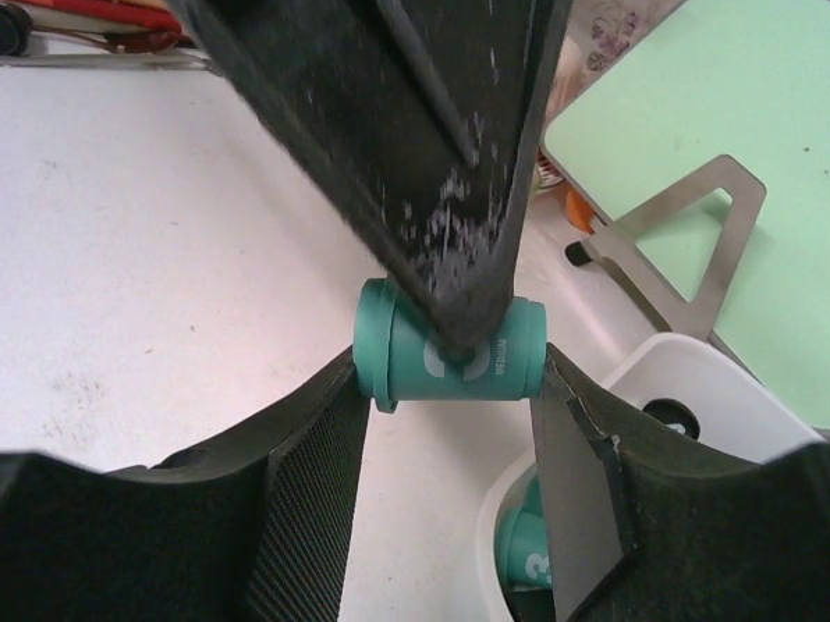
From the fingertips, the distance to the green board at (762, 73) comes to 41.7 cm.
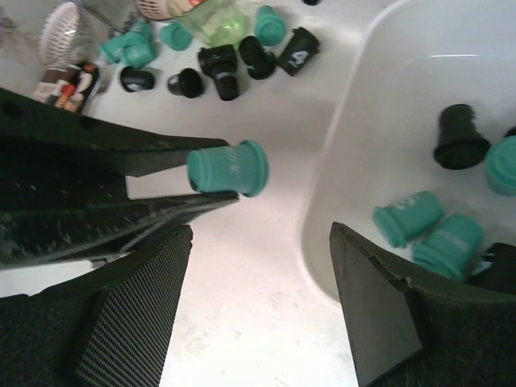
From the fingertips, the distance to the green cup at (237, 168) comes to 4.8 cm.
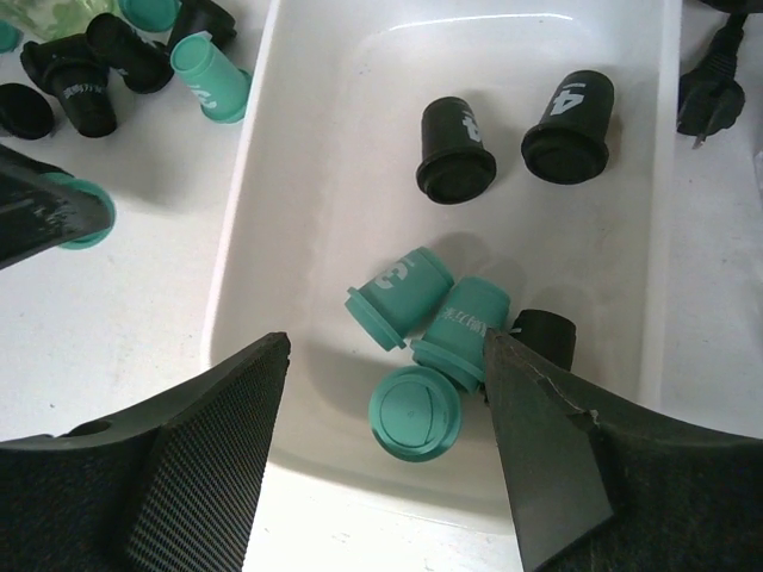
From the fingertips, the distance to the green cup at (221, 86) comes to 19.2 cm.
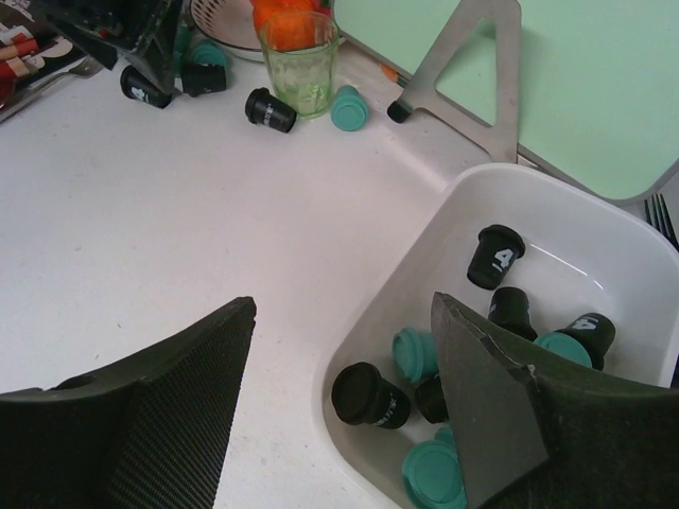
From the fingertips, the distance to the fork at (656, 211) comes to 34.9 cm.
